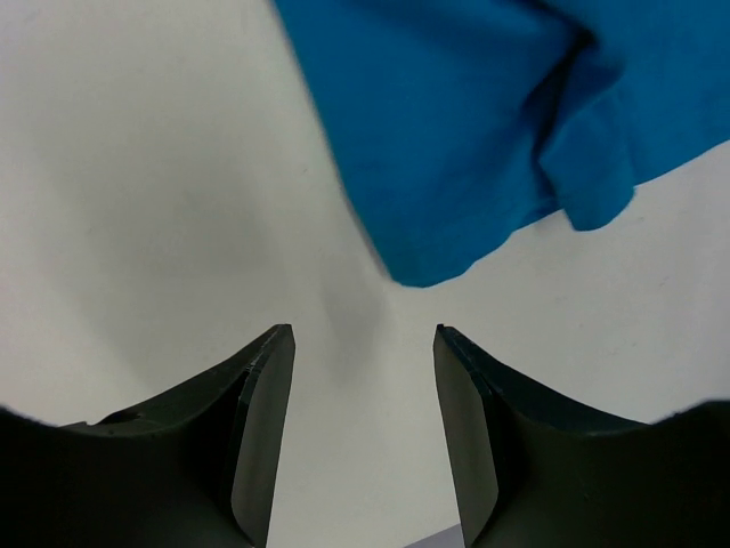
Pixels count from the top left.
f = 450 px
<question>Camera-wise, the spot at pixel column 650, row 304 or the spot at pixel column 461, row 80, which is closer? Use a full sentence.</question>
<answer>Comparing how far the spot at pixel column 650, row 304 and the spot at pixel column 461, row 80 are from the camera, the nearer is the spot at pixel column 461, row 80.</answer>
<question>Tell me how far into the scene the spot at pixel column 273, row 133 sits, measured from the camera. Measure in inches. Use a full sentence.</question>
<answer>The camera sees the spot at pixel column 273, row 133 at a depth of 5.7 in.</answer>
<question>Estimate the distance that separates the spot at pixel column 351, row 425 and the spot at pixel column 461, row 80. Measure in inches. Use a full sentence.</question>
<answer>The straight-line distance between the spot at pixel column 351, row 425 and the spot at pixel column 461, row 80 is 6.9 in.</answer>
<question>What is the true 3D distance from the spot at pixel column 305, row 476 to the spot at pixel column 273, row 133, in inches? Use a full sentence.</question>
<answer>Between the spot at pixel column 305, row 476 and the spot at pixel column 273, row 133, the distance is 7.7 in.</answer>
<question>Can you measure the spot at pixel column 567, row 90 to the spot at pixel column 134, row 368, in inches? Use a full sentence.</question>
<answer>The spot at pixel column 567, row 90 and the spot at pixel column 134, row 368 are 7.7 in apart.</answer>
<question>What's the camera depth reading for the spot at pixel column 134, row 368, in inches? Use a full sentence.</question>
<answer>The spot at pixel column 134, row 368 sits 7.2 in from the camera.</answer>
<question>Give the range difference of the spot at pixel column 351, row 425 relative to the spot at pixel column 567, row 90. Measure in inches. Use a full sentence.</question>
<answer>The difference in camera distance, the spot at pixel column 351, row 425 minus the spot at pixel column 567, row 90, is 3.4 in.</answer>
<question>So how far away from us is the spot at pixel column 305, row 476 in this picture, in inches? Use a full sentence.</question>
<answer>The spot at pixel column 305, row 476 appears at a camera distance of 10.1 in.</answer>
